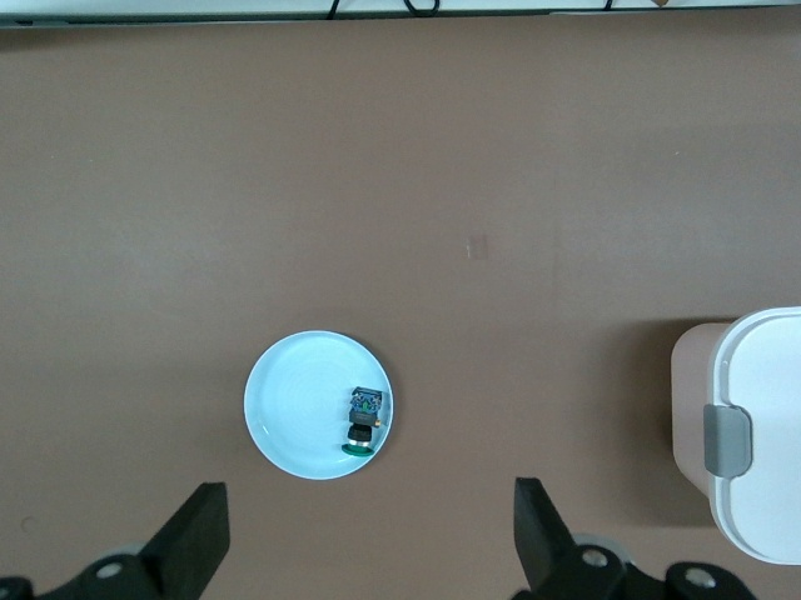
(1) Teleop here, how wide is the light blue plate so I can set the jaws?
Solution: 0.184 meters.
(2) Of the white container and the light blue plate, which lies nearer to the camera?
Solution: The white container.
